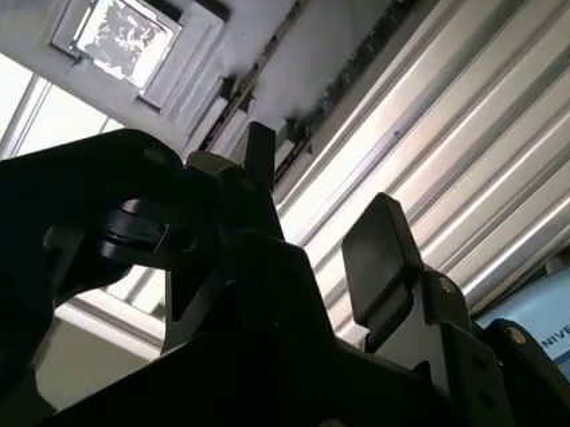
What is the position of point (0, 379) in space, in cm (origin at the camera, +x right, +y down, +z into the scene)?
(-3.5, 2.0, 6.6)

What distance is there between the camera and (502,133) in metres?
0.268

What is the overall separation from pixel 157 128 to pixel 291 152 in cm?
6.8

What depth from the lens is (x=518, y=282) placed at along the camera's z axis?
0.316 m

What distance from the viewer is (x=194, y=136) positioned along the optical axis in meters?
0.255

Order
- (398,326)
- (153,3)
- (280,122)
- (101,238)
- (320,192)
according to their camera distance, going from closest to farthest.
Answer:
(101,238), (398,326), (153,3), (280,122), (320,192)

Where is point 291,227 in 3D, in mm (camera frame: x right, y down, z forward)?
(4, 8, 300)

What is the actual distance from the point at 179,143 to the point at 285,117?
0.179 ft

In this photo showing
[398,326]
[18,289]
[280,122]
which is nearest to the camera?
[18,289]

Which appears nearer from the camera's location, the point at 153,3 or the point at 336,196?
the point at 153,3

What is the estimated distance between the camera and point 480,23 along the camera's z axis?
24.0 centimetres

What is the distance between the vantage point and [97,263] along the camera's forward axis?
0.094 metres

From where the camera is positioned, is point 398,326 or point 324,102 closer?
point 398,326

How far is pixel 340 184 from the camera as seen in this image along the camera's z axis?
0.935 ft

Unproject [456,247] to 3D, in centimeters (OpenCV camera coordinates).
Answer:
(9.9, 2.0, 30.5)

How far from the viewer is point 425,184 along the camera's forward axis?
0.930 ft

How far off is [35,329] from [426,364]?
2.51 inches

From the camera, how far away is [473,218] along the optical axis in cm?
29.4

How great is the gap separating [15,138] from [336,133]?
166 millimetres

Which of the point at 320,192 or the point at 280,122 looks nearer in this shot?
the point at 280,122

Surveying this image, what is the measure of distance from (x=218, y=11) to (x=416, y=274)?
16.2 centimetres

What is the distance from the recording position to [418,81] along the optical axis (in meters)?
0.255

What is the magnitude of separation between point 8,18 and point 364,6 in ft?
0.521
